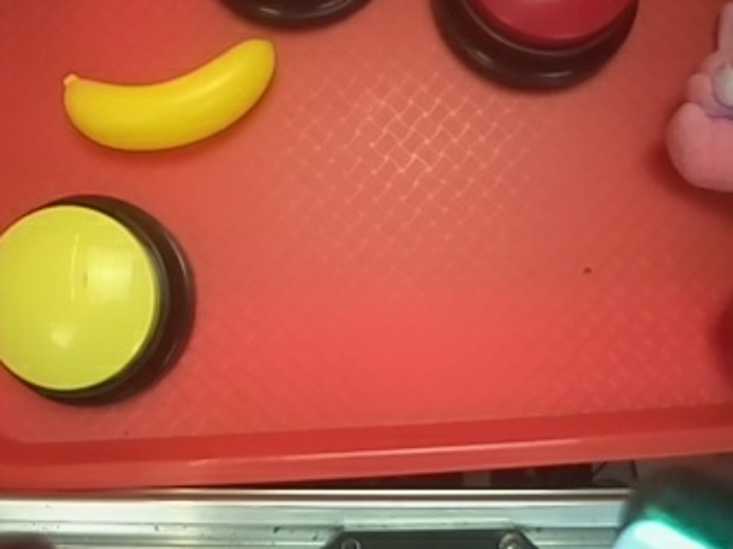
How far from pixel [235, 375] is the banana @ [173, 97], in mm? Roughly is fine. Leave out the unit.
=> 115
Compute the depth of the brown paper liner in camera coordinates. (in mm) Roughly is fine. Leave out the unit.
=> Not in view.
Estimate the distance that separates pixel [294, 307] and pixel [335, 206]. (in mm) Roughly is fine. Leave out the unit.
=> 46
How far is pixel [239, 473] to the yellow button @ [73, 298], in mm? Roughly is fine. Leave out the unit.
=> 95
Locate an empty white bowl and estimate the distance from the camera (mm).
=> Not in this picture.
